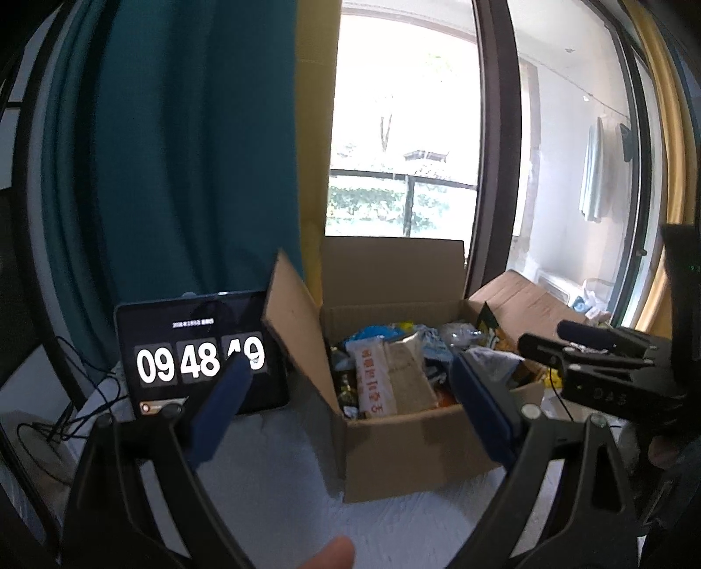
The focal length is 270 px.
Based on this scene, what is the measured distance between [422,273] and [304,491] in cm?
38.5

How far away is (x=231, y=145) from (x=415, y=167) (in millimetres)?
1762

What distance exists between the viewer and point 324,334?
1.419ft

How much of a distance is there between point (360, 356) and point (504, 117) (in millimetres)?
515

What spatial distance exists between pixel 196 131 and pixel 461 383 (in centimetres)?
37.3

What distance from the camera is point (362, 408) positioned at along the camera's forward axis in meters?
0.277

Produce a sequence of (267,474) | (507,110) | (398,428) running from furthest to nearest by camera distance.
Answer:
(507,110) > (267,474) > (398,428)

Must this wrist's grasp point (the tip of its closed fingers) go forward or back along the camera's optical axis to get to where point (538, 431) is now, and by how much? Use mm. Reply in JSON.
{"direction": "back", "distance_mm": 73}

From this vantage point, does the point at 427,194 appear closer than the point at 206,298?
No

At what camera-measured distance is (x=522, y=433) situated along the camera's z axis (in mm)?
61

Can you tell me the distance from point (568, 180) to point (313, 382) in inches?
103.81

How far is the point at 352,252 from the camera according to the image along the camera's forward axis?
0.432 meters

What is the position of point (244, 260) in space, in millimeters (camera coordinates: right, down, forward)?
(-140, -31, 347)

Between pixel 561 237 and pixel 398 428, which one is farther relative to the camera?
pixel 561 237

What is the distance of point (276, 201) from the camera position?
1.056 feet

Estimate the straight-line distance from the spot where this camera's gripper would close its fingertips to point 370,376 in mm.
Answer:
188

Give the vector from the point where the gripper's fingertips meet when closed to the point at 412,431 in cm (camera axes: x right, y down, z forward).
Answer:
(6.0, 10.4, 9.0)

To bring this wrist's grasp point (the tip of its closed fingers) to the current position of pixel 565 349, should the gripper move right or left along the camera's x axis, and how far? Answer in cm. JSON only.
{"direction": "right", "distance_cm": 13.5}

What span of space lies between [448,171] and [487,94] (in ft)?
5.270

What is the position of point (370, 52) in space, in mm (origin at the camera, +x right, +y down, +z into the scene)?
(132, -1362, 1148)

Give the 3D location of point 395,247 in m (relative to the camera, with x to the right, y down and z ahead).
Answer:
(0.080, -0.061, 0.449)

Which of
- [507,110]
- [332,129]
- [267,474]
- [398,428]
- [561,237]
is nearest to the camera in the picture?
[398,428]

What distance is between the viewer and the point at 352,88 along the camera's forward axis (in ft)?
4.395

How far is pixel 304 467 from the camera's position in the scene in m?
0.277

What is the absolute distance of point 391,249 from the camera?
44.8 centimetres

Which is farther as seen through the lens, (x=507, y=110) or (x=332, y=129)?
(x=507, y=110)

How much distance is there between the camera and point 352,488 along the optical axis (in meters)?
0.212
